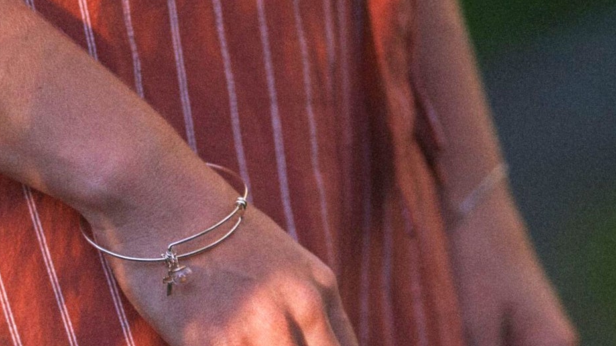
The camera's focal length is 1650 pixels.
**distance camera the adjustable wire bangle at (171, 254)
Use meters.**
0.677 m

